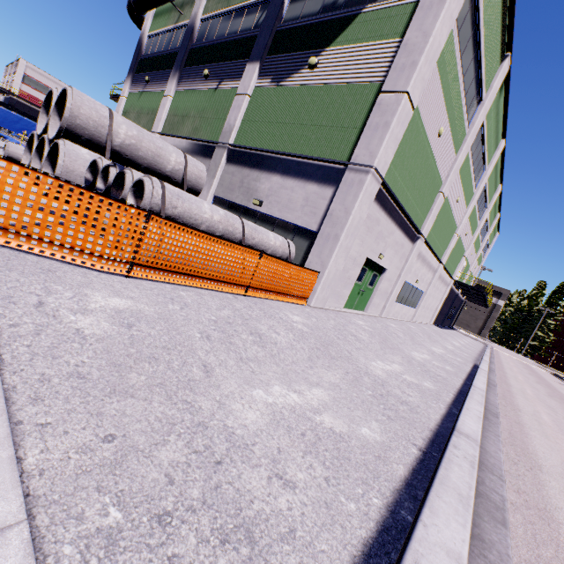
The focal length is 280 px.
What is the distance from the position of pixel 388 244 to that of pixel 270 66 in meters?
10.0

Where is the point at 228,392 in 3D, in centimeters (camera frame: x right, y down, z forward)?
(-66, 137, 350)

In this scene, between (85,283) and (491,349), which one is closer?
(85,283)

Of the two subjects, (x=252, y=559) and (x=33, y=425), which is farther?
(x=33, y=425)

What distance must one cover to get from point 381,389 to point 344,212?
234 inches

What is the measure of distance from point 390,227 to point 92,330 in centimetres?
1214

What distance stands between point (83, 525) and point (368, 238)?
11364 mm

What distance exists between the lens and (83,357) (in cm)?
295

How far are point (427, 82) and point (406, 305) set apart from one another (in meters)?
14.1

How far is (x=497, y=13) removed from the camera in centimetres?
1191

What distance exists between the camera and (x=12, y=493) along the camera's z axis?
4.18ft

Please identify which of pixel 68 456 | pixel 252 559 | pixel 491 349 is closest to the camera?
pixel 252 559

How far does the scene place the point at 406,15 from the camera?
956 cm

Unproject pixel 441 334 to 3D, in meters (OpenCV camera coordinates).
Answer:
(12.87, 4.24, 22.81)

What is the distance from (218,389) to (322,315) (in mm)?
6465

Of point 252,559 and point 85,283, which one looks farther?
point 85,283

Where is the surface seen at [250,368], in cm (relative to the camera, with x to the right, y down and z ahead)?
(-48, 132, 429)

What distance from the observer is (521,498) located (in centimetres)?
361

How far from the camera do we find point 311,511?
2393 mm

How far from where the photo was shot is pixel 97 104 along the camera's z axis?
392 inches

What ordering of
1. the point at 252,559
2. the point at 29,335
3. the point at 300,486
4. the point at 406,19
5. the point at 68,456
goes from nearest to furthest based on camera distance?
the point at 252,559 < the point at 68,456 < the point at 300,486 < the point at 29,335 < the point at 406,19

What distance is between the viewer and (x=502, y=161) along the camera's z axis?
77.0 ft

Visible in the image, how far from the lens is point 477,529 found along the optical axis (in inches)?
103
